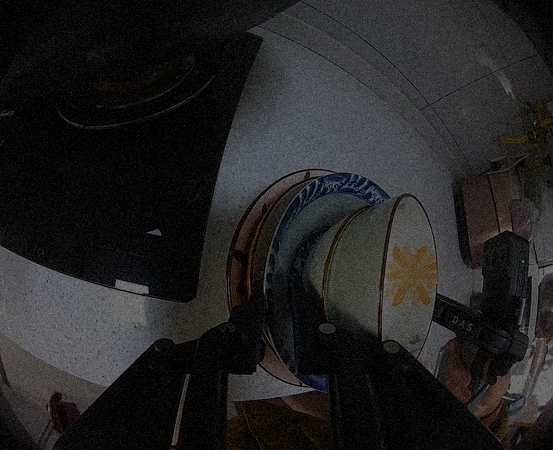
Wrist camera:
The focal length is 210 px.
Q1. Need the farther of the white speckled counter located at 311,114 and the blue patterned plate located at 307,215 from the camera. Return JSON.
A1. {"estimate": "white speckled counter"}

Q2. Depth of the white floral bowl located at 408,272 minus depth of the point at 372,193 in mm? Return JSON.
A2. {"estimate_mm": -29}

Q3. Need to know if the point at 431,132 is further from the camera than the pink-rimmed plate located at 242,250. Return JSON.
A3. {"estimate": true}

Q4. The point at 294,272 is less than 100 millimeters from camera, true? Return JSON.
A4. {"estimate": false}

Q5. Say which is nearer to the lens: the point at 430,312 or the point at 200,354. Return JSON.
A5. {"estimate": "point at 200,354"}

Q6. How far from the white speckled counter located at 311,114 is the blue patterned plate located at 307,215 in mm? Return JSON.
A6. {"estimate_mm": 162}

